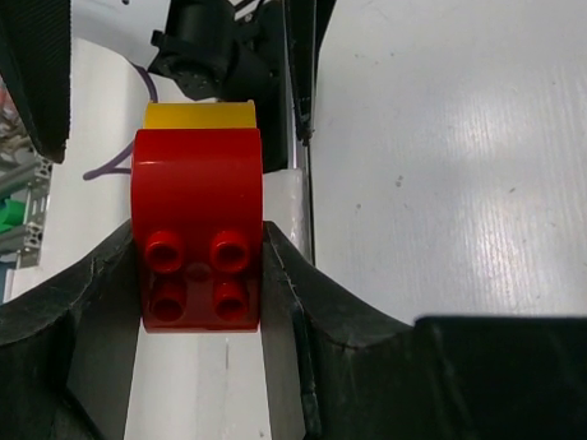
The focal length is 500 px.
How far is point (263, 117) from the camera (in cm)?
52.4
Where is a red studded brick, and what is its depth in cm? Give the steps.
Pixel: (198, 221)
Opposite edges: (197, 130), (197, 330)
Apparent size = 330 - 130 = 200 px
Real size ≈ 5.3 cm
Depth = focal length × real size / apparent size = 500 × 5.3 / 200 = 13.2 cm
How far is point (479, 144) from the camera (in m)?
0.369
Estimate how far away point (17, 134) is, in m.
2.117
